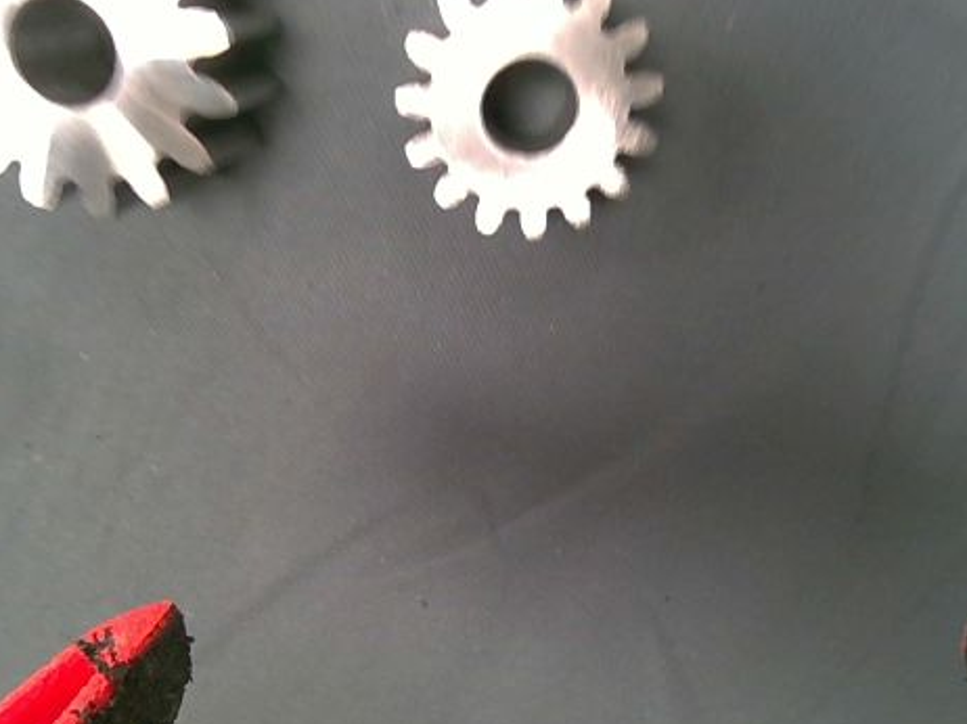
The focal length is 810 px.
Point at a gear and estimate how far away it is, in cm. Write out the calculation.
Location: (513, 30)
Opposite edges: (440, 165), (615, 27)
Apparent size = √((615 - 440)² + (165 - 27)²) = 223 px
True size ≈ 3.4 cm
Depth = focal length · true size / apparent size = 810 · 3.4 / 223 = 12.3 cm
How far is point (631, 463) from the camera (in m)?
0.186
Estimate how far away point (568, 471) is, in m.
0.187
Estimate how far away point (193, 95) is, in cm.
12.2
